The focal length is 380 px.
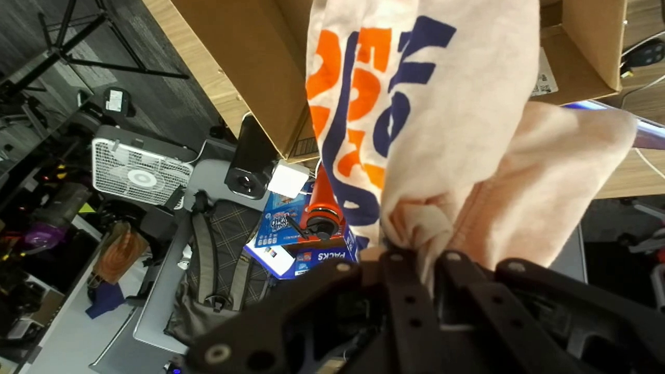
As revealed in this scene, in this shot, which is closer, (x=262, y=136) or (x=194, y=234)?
(x=262, y=136)

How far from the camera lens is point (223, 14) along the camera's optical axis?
0.53 m

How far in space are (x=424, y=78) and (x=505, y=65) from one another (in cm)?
3.1

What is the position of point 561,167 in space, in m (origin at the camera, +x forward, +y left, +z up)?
(0.154, -0.092, 0.009)

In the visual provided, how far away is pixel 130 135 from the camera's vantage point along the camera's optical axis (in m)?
2.03

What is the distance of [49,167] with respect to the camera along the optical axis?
2.17 m

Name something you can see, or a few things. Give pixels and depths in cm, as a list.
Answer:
- box [249,57]: 57.0 cm
- cloth [457,104]: 14.1 cm

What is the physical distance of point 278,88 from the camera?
24.71 inches

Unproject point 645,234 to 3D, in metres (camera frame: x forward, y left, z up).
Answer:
(2.162, -1.763, -0.258)

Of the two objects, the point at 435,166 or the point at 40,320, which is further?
the point at 40,320

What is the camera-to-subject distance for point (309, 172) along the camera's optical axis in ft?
2.82

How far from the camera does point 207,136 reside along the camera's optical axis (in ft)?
6.60

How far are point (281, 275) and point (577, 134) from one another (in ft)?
2.94

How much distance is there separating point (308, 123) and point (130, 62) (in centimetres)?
149.0

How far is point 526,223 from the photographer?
0.526 ft

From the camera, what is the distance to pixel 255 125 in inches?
35.46

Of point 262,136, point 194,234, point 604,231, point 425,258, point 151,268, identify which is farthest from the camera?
point 151,268

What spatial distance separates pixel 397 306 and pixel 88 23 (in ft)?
6.28
